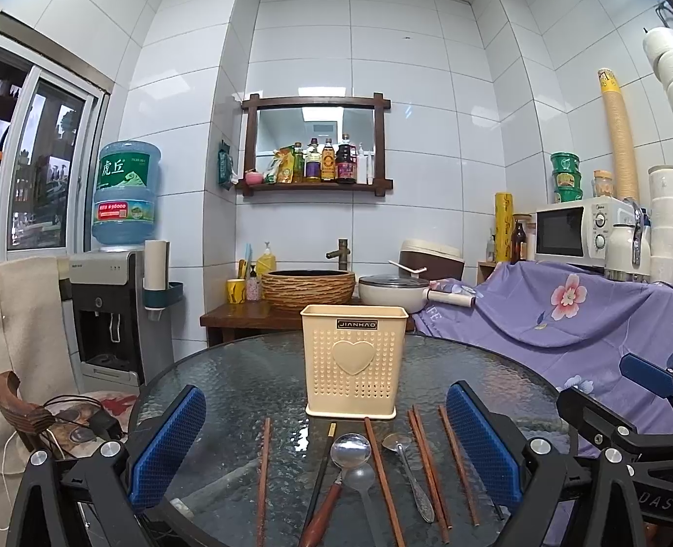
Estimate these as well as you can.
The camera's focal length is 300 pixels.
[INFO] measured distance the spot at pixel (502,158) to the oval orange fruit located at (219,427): No oval orange fruit in this image
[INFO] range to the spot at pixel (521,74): 1.1 metres
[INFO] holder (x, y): (353,361)
